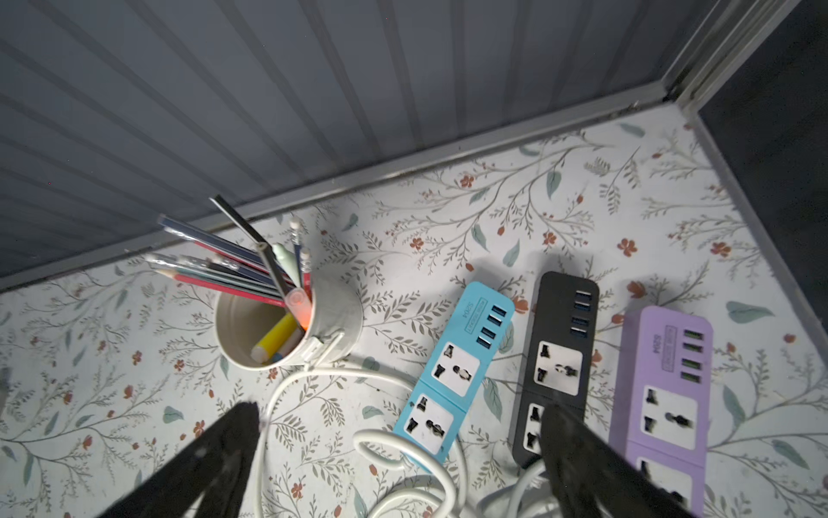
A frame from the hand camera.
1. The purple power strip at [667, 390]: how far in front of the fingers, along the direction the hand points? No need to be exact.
10 cm.
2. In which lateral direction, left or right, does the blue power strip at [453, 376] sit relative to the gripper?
Right.
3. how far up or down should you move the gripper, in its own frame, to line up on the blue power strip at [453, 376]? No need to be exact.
12 cm down.
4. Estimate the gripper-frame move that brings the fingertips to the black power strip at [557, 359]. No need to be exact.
13 cm right / 10 cm down / 12 cm forward.
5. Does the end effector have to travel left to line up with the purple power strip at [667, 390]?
No.
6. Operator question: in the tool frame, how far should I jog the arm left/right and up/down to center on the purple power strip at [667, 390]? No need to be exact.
21 cm right / 10 cm down.
